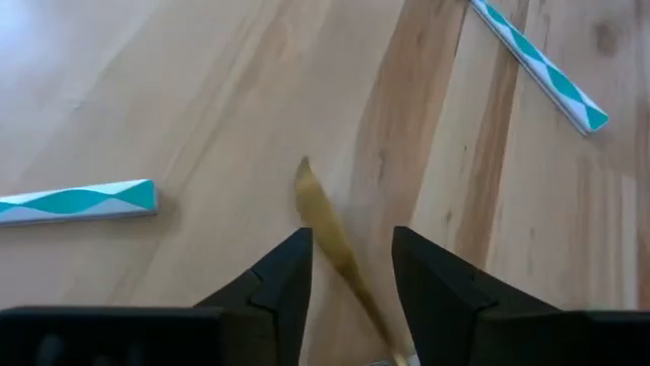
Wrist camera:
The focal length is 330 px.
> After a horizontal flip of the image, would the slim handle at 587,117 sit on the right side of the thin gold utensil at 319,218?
No
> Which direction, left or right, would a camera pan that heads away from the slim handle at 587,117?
Left
